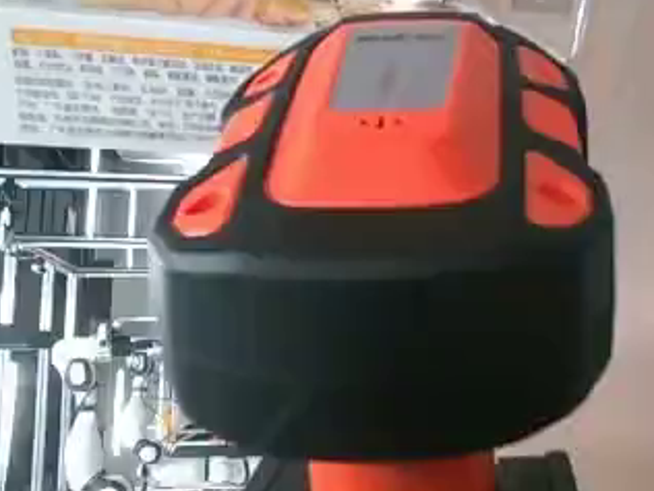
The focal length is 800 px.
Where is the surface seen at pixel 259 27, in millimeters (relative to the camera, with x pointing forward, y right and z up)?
(225, -18, 60)

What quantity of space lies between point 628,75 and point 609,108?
0.034 meters

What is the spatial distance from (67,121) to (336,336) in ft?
0.537

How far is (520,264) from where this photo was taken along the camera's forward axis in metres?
0.079

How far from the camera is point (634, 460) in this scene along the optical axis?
1.599 ft

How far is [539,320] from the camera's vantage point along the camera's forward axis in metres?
0.081

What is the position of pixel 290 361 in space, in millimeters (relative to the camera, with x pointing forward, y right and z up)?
(84, -3, -12)

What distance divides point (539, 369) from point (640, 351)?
17.39 inches

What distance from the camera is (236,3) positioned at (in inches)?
9.94

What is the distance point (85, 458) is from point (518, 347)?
316.7 centimetres

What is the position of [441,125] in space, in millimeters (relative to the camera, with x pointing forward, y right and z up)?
(98, 14, 15)

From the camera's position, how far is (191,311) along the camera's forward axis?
8.6 cm

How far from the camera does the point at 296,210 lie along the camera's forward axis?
0.088 metres

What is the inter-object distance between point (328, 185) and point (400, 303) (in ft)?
0.061

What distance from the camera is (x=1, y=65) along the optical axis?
0.218 meters

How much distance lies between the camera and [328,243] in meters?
0.083

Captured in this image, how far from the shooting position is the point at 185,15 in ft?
0.750
